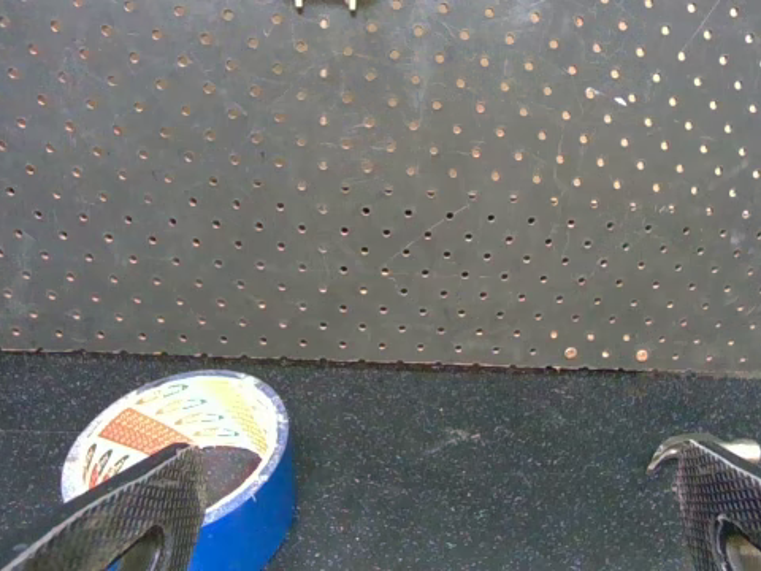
[request] How far ahead, along the approach direction, is the pegboard at (604, 184) from the gripper fingers (inches)? Roughly is fine. Return JSON.
[reply] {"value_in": 9}
[request] Distance the end effector must still advance to draw level with the tape roll at (213, 410) (inches)? Roughly is fine. Return JSON.
[reply] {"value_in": 5}
[request] how much do we shift the wrist sideways to center the fingers on the tape roll at (213, 410)
Use inches. Roughly is fine. Return JSON. Use signs: + is right.
[reply] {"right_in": -5}
